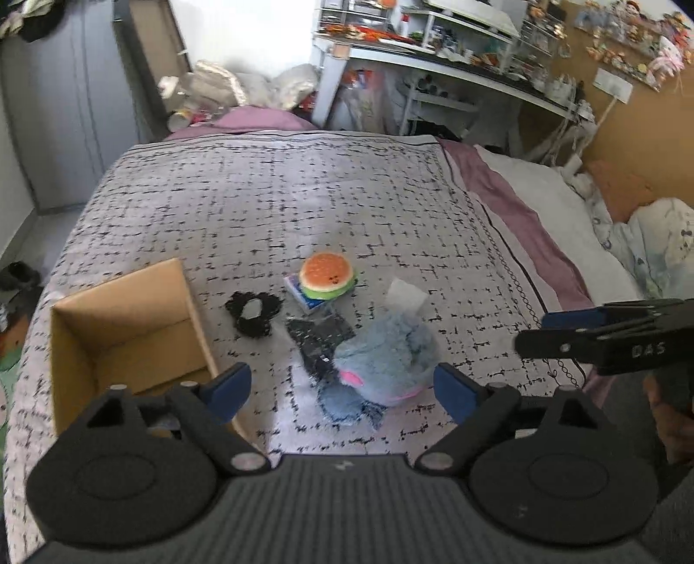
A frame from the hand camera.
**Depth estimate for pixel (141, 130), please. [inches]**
39.0 in.

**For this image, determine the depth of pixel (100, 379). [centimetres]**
27.1 cm.

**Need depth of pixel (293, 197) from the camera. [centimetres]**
52.2 cm.

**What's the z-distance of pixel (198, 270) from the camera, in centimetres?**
39.5 cm.

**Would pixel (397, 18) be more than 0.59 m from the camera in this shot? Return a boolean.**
True

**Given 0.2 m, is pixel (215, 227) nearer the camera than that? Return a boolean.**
False

